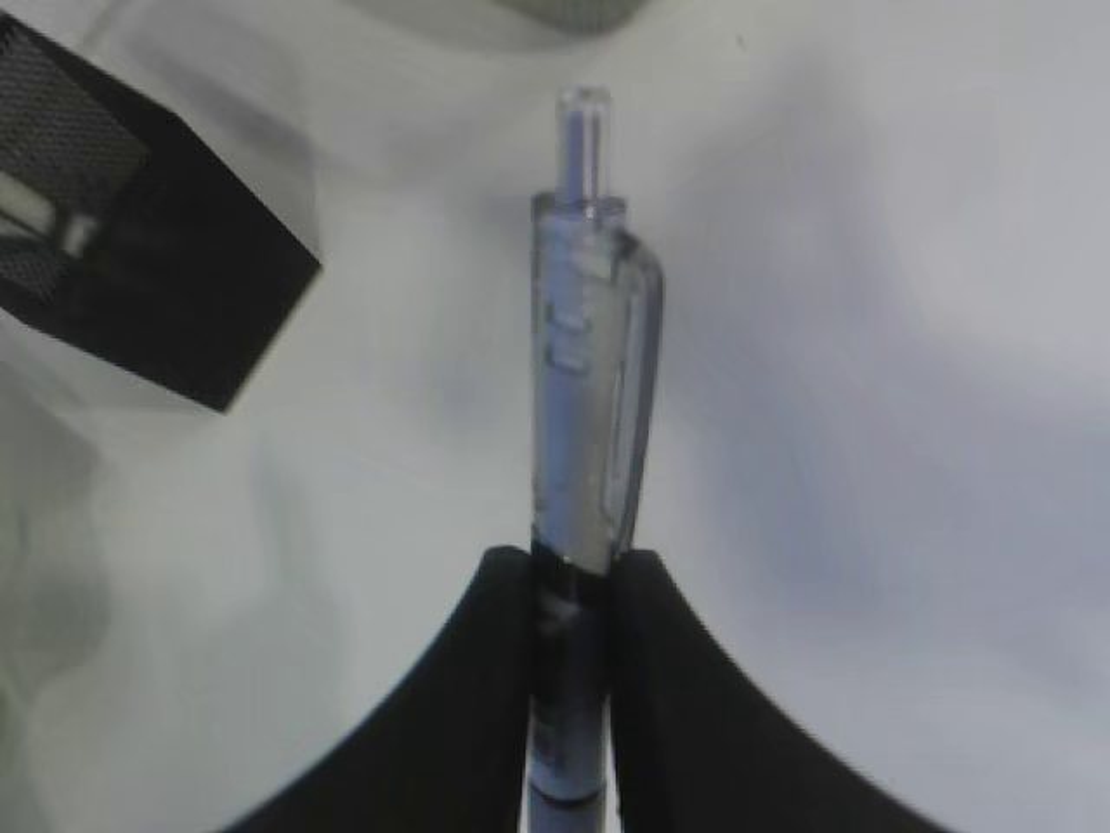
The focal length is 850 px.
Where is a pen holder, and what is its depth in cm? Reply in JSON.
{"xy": [148, 261], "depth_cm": 25.0}
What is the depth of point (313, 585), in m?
0.320
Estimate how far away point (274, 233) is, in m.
0.303
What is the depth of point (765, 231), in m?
0.338
